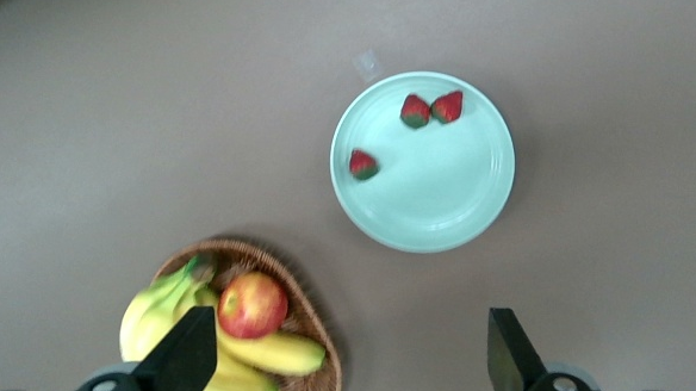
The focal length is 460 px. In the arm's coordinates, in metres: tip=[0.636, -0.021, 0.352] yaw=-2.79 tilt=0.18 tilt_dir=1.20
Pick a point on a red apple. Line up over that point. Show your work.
Red apple: pixel (252, 305)
Where the gripper would land: (410, 129)
Error right in the image ≈ -0.173 m
Error up in the image ≈ -0.188 m
Image right, in the arm's axes = (cos(yaw), sin(yaw)) = (cos(-2.79), sin(-2.79)) = (-0.939, -0.344)
Image up, in the arm's axes = (-sin(yaw), cos(yaw)) = (0.344, -0.939)
Move = error right × image right + error up × image up = -0.173 × (-0.939, -0.344) + (-0.188) × (0.344, -0.939) = (0.098, 0.236) m
Target = tip + move = (0.636, -0.021) + (0.098, 0.236) = (0.734, 0.215) m
Distance to move = √(0.098² + 0.236²) = 0.256 m
Lined up to begin with (within 0.02 m)? 0.256 ≥ 0.02, so no
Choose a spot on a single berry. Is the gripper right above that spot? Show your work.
Single berry: pixel (365, 165)
Where the gripper would land: (410, 129)
Error right in the image ≈ -0.049 m
Error up in the image ≈ -0.036 m
Image right, in the arm's axes = (cos(yaw), sin(yaw)) = (cos(-2.79), sin(-2.79)) = (-0.939, -0.344)
Image up, in the arm's axes = (-sin(yaw), cos(yaw)) = (0.344, -0.939)
Move = error right × image right + error up × image up = -0.049 × (-0.939, -0.344) + (-0.036) × (0.344, -0.939) = (0.034, 0.051) m
Target = tip + move = (0.636, -0.021) + (0.034, 0.051) = (0.670, 0.030) m
Distance to move = √(0.034² + 0.051²) = 0.061 m
Lined up (within 0.02 m)? 0.061 ≥ 0.02, so no
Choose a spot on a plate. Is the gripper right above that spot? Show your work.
Plate: pixel (445, 187)
Where the gripper would land: (410, 129)
Error right in the image ≈ 0.038 m
Error up in the image ≈ -0.066 m
Image right, in the arm's axes = (cos(yaw), sin(yaw)) = (cos(-2.79), sin(-2.79)) = (-0.939, -0.344)
Image up, in the arm's axes = (-sin(yaw), cos(yaw)) = (0.344, -0.939)
Move = error right × image right + error up × image up = 0.038 × (-0.939, -0.344) + (-0.066) × (0.344, -0.939) = (-0.058, 0.049) m
Target = tip + move = (0.636, -0.021) + (-0.058, 0.049) = (0.578, 0.028) m
Distance to move = √((-0.058)² + 0.049²) = 0.076 m
Lined up (within 0.02 m)? 0.076 ≥ 0.02, so no
